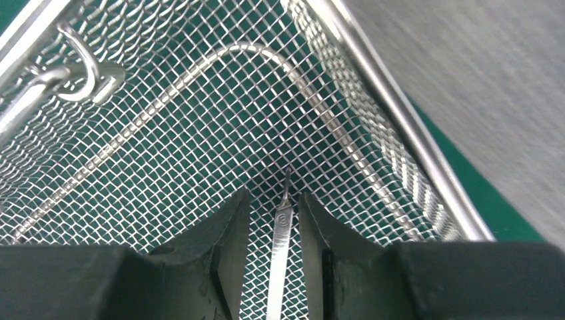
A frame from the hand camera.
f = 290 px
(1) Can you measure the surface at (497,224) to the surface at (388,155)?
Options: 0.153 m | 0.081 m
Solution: 0.081 m
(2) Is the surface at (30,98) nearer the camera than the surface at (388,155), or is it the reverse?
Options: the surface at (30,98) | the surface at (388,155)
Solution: the surface at (30,98)
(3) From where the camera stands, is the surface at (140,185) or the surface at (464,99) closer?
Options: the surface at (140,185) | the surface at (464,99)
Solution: the surface at (464,99)
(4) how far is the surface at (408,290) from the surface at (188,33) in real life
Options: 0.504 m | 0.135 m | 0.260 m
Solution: 0.135 m
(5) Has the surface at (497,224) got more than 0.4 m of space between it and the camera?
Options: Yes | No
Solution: No
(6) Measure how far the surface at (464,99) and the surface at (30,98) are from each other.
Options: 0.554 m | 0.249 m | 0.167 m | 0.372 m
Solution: 0.167 m
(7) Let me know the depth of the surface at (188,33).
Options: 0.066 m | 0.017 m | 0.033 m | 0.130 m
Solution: 0.130 m
